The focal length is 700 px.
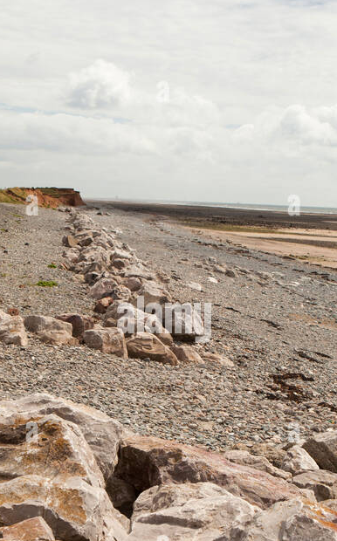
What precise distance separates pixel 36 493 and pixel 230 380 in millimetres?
13284

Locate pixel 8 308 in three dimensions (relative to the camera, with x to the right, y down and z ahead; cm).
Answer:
(-645, 156, 2817)

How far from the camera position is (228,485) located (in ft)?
35.3

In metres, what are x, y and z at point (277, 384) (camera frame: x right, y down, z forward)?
(3.44, 3.61, 21.88)

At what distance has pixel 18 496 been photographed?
8.17 m

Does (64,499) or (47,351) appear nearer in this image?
(64,499)

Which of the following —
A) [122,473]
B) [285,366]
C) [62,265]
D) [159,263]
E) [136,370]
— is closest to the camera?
[122,473]

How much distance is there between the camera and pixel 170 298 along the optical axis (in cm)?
3301

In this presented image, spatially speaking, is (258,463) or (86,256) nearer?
(258,463)

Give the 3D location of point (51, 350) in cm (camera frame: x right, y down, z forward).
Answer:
(-358, 245, 2118)

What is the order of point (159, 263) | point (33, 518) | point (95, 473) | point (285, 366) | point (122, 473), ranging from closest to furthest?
point (33, 518) → point (95, 473) → point (122, 473) → point (285, 366) → point (159, 263)

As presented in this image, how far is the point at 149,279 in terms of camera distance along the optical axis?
1439 inches

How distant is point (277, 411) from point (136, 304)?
12.2 meters

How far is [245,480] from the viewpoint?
11021mm

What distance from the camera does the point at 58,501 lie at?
322 inches

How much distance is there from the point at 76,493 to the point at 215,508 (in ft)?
6.54

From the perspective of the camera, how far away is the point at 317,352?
2789 cm

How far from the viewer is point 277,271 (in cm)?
5827

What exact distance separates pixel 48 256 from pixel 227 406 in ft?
108

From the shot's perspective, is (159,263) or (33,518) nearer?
(33,518)

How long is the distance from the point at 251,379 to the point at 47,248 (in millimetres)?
36084

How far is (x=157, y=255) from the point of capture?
198 ft

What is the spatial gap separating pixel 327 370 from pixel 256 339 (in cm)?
419
